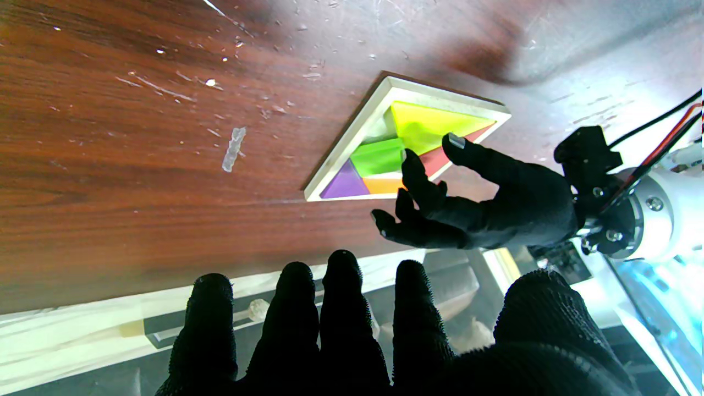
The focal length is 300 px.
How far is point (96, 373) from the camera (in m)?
0.402
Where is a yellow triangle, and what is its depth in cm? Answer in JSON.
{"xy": [424, 122], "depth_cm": 27.1}
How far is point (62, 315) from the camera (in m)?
0.408
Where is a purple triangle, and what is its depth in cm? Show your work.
Pixel: (345, 186)
Opposite edges: (323, 198), (359, 176)
Apparent size = √((359 - 323)² + (198 - 176)²) = 42 px
True size ≈ 4.8 cm
Depth = focal length · true size / apparent size = 300 · 4.8 / 42 = 34.3 cm
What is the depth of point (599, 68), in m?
0.289
